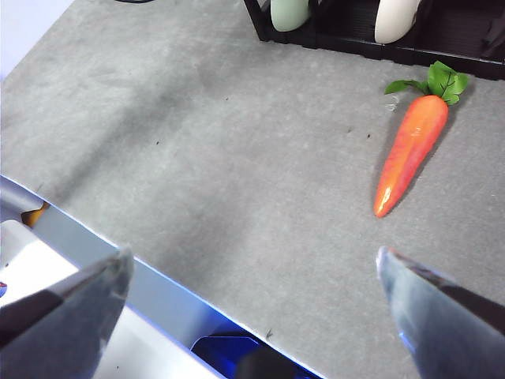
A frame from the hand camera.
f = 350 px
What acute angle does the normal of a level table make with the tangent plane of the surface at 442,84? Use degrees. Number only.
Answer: 66
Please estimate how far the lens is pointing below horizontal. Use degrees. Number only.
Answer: 57
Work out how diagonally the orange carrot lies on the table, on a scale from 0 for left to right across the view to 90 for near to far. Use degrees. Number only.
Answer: 55
